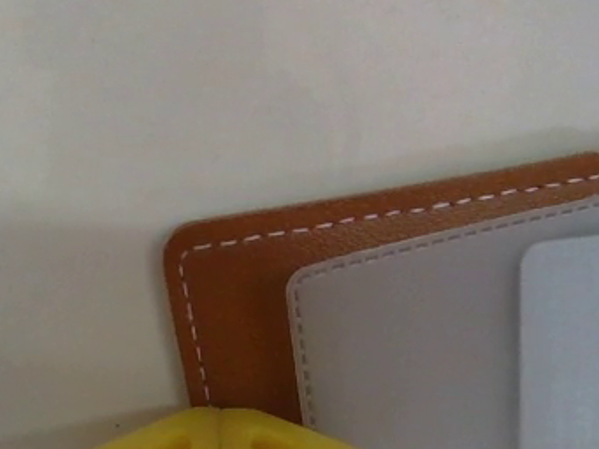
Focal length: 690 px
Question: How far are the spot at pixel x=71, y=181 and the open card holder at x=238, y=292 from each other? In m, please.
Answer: 0.025m

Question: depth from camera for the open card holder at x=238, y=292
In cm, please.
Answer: 8.9cm

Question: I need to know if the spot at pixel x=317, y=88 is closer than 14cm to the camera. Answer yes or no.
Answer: yes

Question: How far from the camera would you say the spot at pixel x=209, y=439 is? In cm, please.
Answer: 8.1cm

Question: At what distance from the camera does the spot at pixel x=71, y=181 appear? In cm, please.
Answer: 8.1cm

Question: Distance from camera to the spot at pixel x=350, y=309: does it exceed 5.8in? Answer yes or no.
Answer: no

